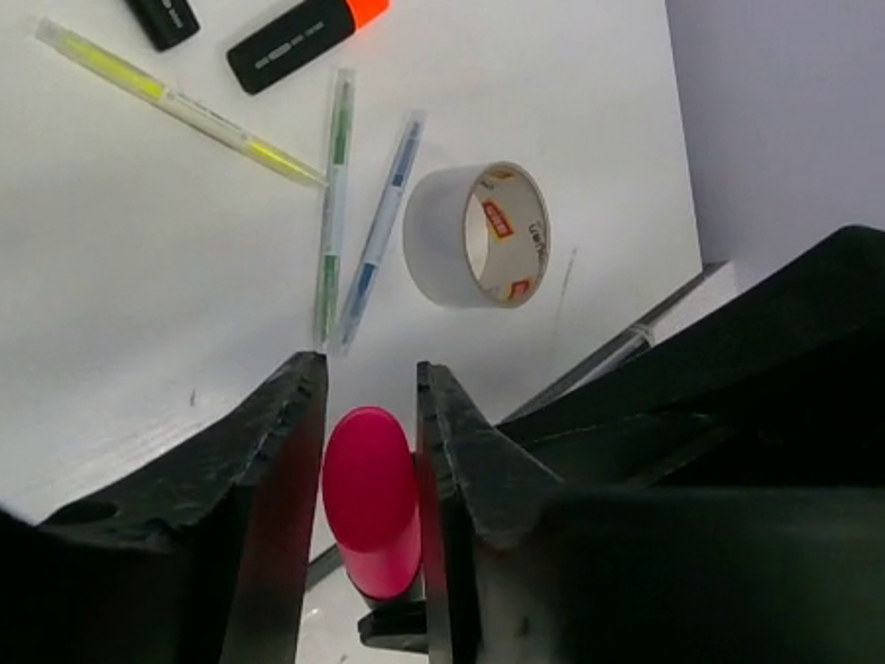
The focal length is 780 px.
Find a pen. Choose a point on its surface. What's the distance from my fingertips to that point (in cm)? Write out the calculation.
Where the fingertips would meet: at (365, 374), depth ≈ 14.9 cm
Pen: at (79, 50), depth ≈ 30.8 cm
Ahead = object depth - fingertip depth = 30.8 - 14.9 = 15.9 cm
Right of the fingertips ≈ -12.1 cm
Down from the fingertips ≈ -11.2 cm
Straight-line distance = √(ahead² + right² + down²) = √(15.9² + (-12.1)² + (-11.2)²) = 22.9 cm
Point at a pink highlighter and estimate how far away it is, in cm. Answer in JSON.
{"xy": [368, 468], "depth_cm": 13.4}
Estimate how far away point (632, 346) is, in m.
0.62
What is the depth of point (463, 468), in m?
0.09
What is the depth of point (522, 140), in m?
0.53
